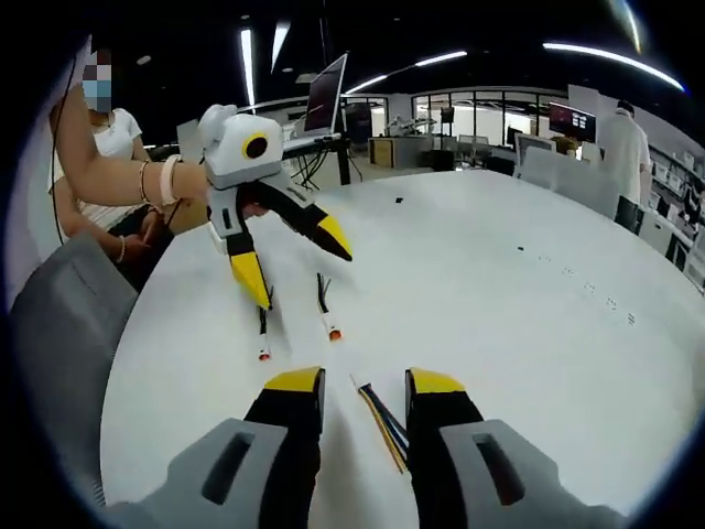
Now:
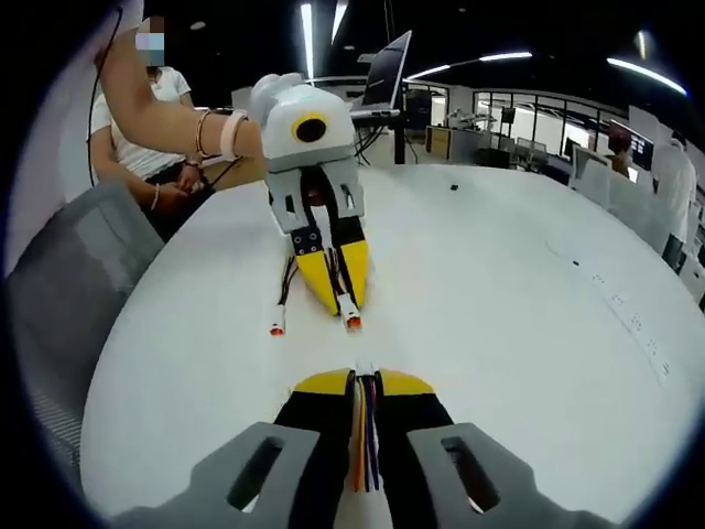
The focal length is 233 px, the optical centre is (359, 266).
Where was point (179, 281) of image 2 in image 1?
[161, 327]
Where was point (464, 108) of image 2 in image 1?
[403, 115]
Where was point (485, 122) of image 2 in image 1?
[425, 126]
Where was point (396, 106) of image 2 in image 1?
[336, 129]
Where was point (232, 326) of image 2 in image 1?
[224, 360]
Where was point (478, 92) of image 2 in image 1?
[416, 96]
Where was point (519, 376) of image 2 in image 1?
[486, 353]
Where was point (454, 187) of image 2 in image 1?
[399, 200]
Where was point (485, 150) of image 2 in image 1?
[428, 152]
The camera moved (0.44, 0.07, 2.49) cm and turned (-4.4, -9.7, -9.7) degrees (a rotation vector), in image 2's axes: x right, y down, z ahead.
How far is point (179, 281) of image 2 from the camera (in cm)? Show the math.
In image 1: (161, 327)
Lens distortion: too large to triangulate
Depth by eye ≈ 21.2 cm
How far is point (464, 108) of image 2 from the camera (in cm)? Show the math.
In image 1: (403, 115)
Lens distortion: too large to triangulate
Depth by eye ≈ 469.8 cm
